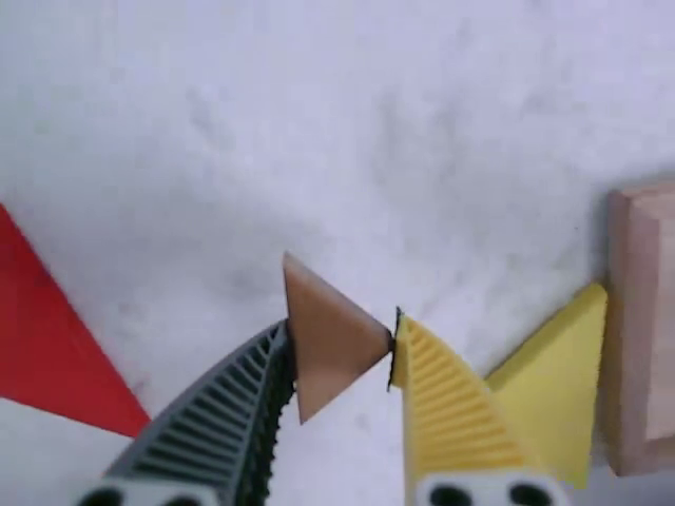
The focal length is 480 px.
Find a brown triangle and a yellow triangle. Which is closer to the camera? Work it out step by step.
Brown triangle: at (322, 337), depth: about 11.3 cm
Yellow triangle: at (553, 369), depth: about 16.0 cm
Compare the depths: 11.3 < 16.0
Closer: brown triangle
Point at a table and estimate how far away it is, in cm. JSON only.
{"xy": [348, 125], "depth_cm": 12.8}
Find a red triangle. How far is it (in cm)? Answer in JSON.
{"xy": [47, 337], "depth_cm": 15.3}
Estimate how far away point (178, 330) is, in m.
0.161
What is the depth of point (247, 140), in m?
0.130
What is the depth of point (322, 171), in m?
0.134
